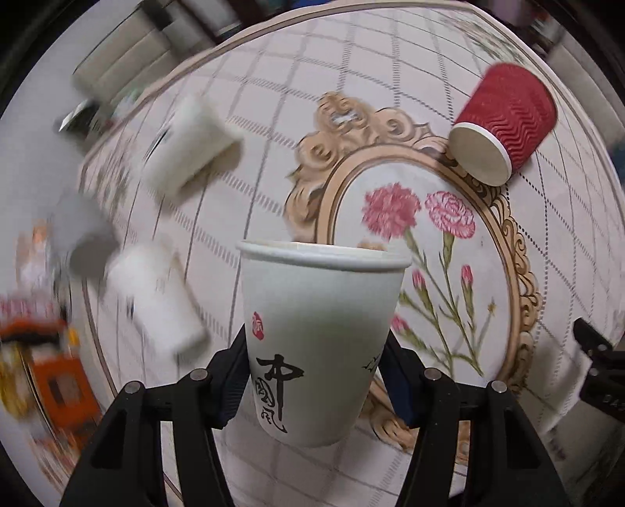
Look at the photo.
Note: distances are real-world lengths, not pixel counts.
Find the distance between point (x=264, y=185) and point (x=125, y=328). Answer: About 23.8 centimetres.
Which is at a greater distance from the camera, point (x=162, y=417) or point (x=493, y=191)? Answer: Point (x=493, y=191).
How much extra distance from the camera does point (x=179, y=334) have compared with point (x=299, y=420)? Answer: About 9.2 centimetres.
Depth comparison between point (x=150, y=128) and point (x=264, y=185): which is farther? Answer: Point (x=150, y=128).
